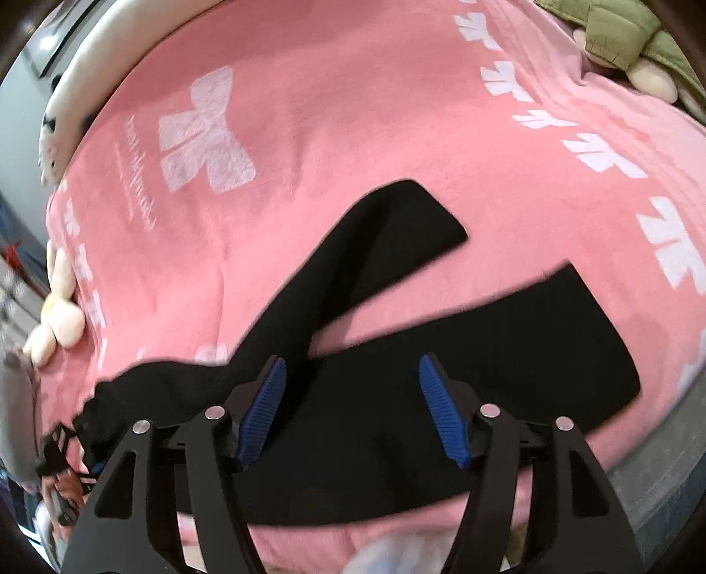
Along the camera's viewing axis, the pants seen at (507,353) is sixteen centimetres out.
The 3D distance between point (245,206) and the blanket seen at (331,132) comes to twenty-one centimetres.
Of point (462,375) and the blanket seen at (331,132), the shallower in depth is point (462,375).
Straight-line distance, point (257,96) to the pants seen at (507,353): fifty-five centimetres.
